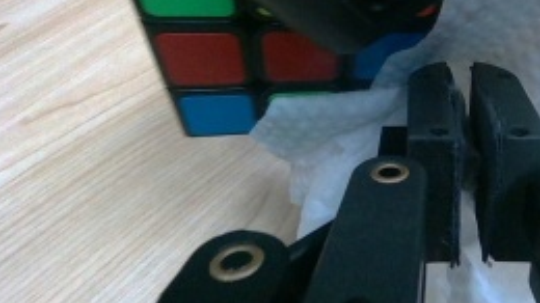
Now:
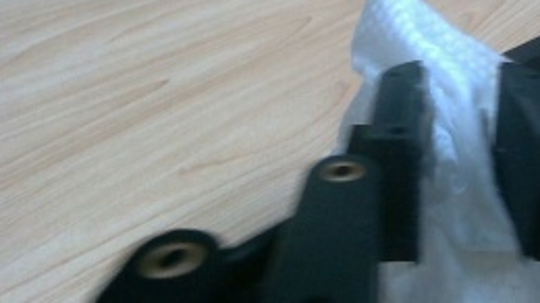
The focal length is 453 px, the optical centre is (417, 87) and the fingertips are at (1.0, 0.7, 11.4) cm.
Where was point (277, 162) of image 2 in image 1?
[143, 93]
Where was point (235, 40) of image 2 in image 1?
out of view
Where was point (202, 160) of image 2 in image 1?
[51, 105]
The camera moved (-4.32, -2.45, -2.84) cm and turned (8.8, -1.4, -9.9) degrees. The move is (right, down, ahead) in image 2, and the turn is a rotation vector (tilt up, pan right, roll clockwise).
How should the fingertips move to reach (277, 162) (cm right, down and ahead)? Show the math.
Match in image 1: (143, 93)
Lens distortion: small
Corrected for the turn = (143, 93) rotated by (-8.8, 1.4, 9.9) degrees = (153, 116)
Shift in x = 153 - 277 = -124 px
Pixels from centre = 153 - 417 = -264 px
Depth = (focal length * move right - pixels from centre * move ahead) / shift = (453 * (-4.32) - (-264) * (-2.84)) / (-124) = (-1956.96 - 749.76) / (-124) = -2706.72 / (-124) = 21.8 cm
Right of the camera = (x - centre x) * depth / focal length = (277 - 417) * 21.8 / 453 = -6.7 cm
Down from the camera = (y - centre y) * depth / focal length = (162 - 87) * 21.8 / 453 = 3.6 cm
From the fingertips = (right, down, depth) - fingertips = (-6.7, 3.6, 21.8) - (1.0, 0.7, 11.4) = (-7.7, 2.9, 10.4) cm
Between the fingers? no
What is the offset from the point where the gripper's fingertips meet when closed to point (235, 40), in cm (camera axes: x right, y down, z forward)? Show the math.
Match in image 1: out of view, so can't triangulate
Depth: about 27.5 cm
Right of the camera = (x - centre x) * depth / focal length = (235 - 417) * 27.5 / 453 = -11.0 cm
Down from the camera = (y - centre y) * depth / focal length = (40 - 87) * 27.5 / 453 = -2.9 cm
From the fingertips = (right, down, depth) - fingertips = (-11.0, -2.9, 27.5) - (1.0, 0.7, 11.4) = (-12.0, -3.6, 16.1) cm
Between the fingers? no
